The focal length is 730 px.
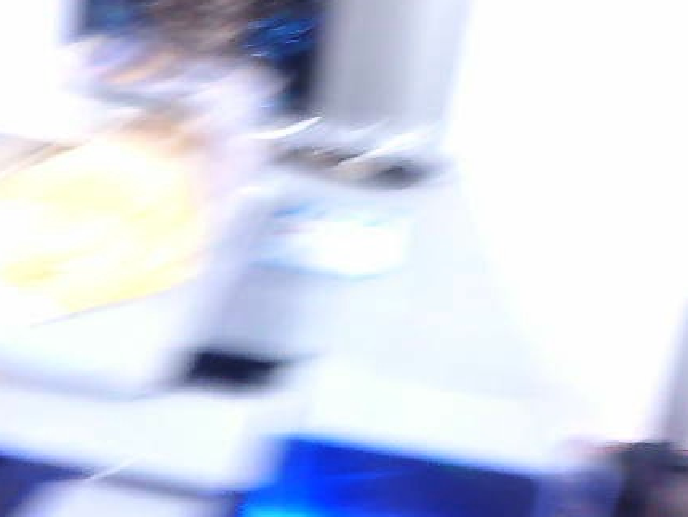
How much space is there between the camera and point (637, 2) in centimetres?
53.0

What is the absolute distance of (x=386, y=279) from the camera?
26.6cm

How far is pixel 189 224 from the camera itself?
191mm

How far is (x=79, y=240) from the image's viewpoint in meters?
0.179

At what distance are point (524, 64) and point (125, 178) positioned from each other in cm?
42.4

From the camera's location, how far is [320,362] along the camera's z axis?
0.209 m

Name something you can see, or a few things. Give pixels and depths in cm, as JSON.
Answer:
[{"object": "blurred box", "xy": [85, 232], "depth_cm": 18.0}]

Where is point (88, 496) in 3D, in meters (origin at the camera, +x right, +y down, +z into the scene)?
(-0.056, 0.053, 0.161)

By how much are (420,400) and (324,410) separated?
1.09 inches

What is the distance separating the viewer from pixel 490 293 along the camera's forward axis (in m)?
0.268

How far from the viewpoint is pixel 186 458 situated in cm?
17.1

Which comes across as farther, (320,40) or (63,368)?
(320,40)

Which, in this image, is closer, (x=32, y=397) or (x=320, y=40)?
(x=32, y=397)

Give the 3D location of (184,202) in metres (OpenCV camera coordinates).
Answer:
(-0.043, -0.015, 0.194)

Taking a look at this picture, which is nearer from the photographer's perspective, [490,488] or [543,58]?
[490,488]

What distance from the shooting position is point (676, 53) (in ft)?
1.783

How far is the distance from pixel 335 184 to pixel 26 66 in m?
0.263

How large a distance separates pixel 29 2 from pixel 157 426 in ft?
2.215
